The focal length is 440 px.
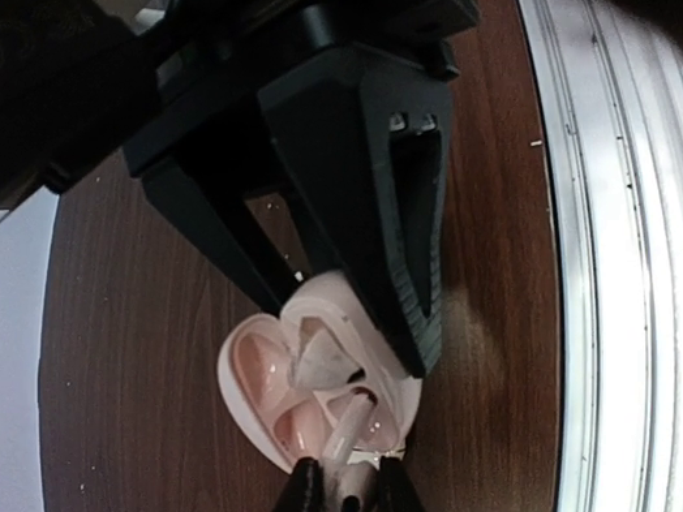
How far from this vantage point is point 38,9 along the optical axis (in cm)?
3.7

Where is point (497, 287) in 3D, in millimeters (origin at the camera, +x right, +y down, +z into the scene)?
(85, 17, 229)

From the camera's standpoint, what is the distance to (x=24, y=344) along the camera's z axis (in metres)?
0.569

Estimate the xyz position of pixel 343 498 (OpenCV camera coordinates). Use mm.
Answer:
(0, 50, 81)

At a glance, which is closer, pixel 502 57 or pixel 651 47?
pixel 651 47

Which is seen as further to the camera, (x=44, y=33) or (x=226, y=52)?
(x=226, y=52)

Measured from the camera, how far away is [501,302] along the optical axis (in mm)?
226

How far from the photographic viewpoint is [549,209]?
220 millimetres

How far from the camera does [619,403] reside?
0.593 ft

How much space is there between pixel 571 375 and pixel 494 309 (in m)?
0.056

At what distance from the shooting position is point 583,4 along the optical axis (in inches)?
8.72

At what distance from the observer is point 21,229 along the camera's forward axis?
1.917 ft

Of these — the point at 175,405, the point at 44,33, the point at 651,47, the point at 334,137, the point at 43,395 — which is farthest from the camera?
the point at 43,395

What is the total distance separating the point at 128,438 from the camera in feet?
1.292

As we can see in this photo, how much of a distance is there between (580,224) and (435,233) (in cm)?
13.6

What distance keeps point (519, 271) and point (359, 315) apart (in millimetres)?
157

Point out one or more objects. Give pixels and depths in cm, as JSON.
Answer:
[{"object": "white earbud", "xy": [348, 424], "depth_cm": 9.6}, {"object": "pink case", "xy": [257, 373], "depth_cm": 10.1}]
